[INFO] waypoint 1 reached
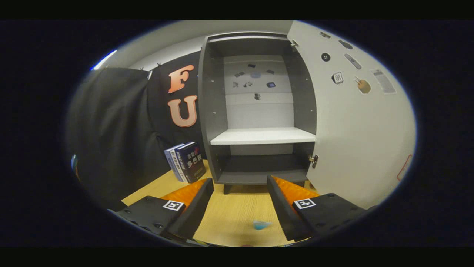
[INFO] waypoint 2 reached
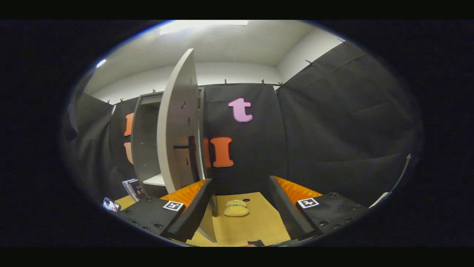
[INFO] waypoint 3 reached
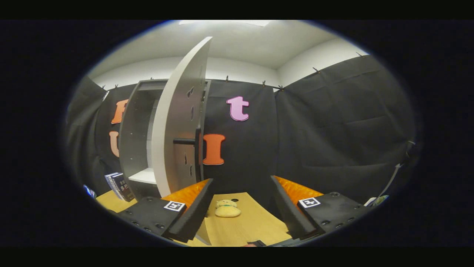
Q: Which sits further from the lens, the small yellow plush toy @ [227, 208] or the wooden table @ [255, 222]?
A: small yellow plush toy
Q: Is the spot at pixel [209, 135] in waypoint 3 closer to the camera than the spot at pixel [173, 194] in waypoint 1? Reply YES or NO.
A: NO
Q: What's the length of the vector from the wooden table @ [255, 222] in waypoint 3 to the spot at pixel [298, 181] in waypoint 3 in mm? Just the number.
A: 585
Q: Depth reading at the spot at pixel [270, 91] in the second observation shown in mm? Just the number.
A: 1173
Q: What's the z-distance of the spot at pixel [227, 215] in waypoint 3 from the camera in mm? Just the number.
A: 537
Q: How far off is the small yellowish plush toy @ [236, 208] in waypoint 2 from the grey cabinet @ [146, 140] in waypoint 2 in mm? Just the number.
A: 704
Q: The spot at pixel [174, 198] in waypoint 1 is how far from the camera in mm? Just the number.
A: 85
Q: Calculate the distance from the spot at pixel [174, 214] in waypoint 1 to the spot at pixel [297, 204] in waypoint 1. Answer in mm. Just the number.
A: 87
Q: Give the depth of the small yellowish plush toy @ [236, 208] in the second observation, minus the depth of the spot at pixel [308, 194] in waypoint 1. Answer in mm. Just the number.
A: 523
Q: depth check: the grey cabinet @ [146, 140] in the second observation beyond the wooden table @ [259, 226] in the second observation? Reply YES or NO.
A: YES
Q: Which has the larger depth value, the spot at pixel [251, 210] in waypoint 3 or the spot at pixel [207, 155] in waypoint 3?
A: spot at pixel [207, 155] in waypoint 3
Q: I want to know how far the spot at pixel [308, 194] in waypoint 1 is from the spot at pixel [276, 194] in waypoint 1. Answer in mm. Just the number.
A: 30
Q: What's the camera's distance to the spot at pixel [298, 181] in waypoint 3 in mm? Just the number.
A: 884
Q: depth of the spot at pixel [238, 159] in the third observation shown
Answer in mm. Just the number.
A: 1009
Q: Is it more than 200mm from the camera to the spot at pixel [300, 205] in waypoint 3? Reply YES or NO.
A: NO
